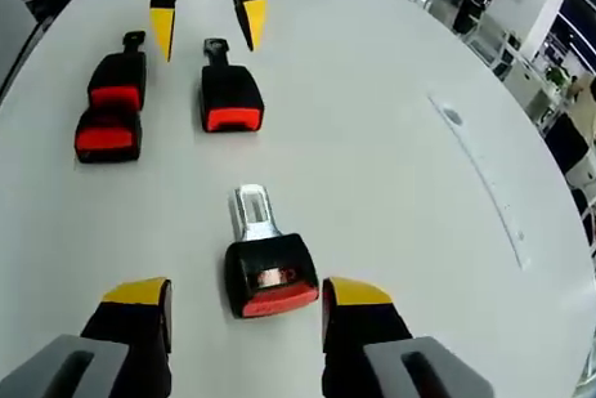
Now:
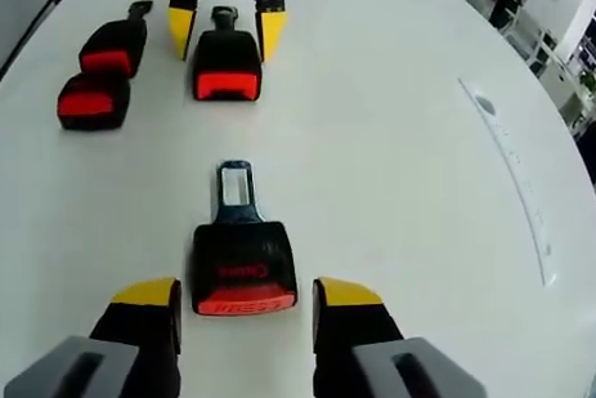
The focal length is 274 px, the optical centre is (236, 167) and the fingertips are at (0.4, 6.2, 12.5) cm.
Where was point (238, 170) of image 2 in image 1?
[253, 193]
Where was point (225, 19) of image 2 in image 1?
[218, 52]
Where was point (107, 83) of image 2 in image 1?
[122, 118]
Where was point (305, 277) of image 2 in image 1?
[320, 279]
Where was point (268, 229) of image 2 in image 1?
[287, 241]
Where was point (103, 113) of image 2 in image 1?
[122, 148]
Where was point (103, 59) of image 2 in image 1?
[113, 94]
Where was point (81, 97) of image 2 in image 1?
[98, 132]
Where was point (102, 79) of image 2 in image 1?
[115, 114]
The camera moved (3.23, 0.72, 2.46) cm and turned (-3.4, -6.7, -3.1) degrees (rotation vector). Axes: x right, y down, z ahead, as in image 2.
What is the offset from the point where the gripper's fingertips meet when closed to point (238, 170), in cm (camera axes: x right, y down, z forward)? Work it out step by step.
In image 1: (253, 193)
Lens distortion: small
Corrected for the turn = (253, 193) rotated by (3.4, 6.7, 3.1) degrees = (284, 179)
Disparity in x = 284 − 238 = 46 px
Pixels from centre = 284 − 236 = 48 px
Depth = (focal length × move right − pixels from centre × move ahead) / disparity = (274 × 3.23 − 48 × 2.46) / 46 = (885.02 − 118.08) / 46 = 766.94 / 46 = 16.7 cm
Right of the camera = (x − centre x) × depth / focal length = (238 − 236) × 16.7 / 274 = 0.1 cm
Down from the camera = (y − centre y) × depth / focal length = (170 − 167) × 16.7 / 274 = 0.2 cm
From the fingertips = (right, down, depth) − fingertips = (0.1, 0.2, 16.7) − (0.4, 6.2, 12.5) = (-0.3, -6.0, 4.2) cm
Between the fingers? no
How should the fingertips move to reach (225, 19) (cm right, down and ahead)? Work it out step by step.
In image 1: (218, 52)
Lens distortion: significant, but it mostly cancels in the depth
Corrected for the turn = (218, 52) rotated by (3.4, 6.7, 3.1) degrees = (257, 32)
Disparity in x = 257 − 225 = 32 px
Pixels from centre = 257 − 236 = 21 px
Depth = (focal length × move right − pixels from centre × move ahead) / disparity = (274 × 3.23 − 21 × 2.46) / 32 = (885.02 − 51.66) / 32 = 833.36 / 32 = 26.0 cm
Right of the camera ≈ -1.1 cm
Down from the camera ≈ -15.6 cm
From the fingertips = (right, down, depth) − fingertips = (-1.1, -15.6, 26.0) − (0.4, 6.2, 12.5) = (-1.5, -21.8, 13.5) cm
Between the fingers? no
